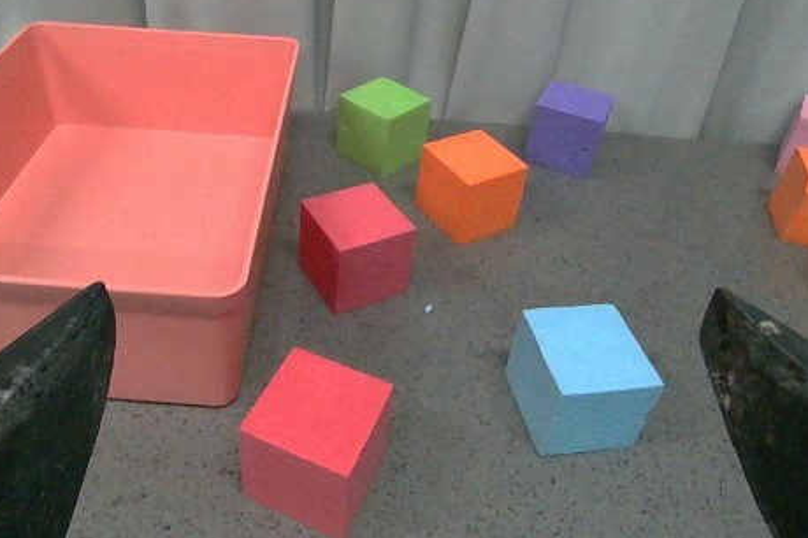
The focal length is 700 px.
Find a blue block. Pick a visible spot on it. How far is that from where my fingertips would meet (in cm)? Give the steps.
Where the fingertips would meet: at (408, 310), depth ≈ 10.2 cm
Blue block: at (587, 387), depth ≈ 37.6 cm
Ahead = object depth − fingertip depth = 37.6 − 10.2 = 27.4 cm
Right of the fingertips ≈ 12.4 cm
Down from the fingertips ≈ 9.2 cm
Total distance = √(ahead² + right² + down²) = √(27.4² + 12.4² + 9.2²) = 31.5 cm
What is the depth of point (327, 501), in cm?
34.3
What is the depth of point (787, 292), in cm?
54.0
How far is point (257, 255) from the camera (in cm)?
42.2
